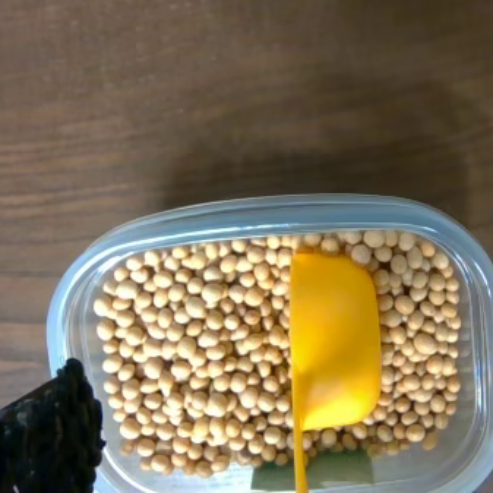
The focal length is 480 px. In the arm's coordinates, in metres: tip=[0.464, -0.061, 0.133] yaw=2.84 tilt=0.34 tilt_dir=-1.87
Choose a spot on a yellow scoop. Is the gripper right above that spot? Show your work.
Yellow scoop: pixel (334, 307)
Going straight down, the gripper lands at: (319, 310)
Gap right in the image ~ 0.005 m
Gap up in the image ~ 0.001 m
Image right, in the arm's axes = (cos(yaw), sin(yaw)) = (cos(2.84), sin(2.84)) = (-0.955, 0.297)
Image up, in the arm's axes = (-sin(yaw), cos(yaw)) = (-0.297, -0.955)
Move = gap right * image right + gap up * image up = 0.005 * (-0.955, 0.297) + 0.001 * (-0.297, -0.955) = (-0.005, 0.001) m
New position = tip + move = (0.464, -0.061) + (-0.005, 0.001) = (0.459, -0.060) m
Distance to move = sqrt((-0.005)**2 + 0.001**2) = 0.005 m
Lined up (within 0.02 m)? 0.005 < 0.02, so yes
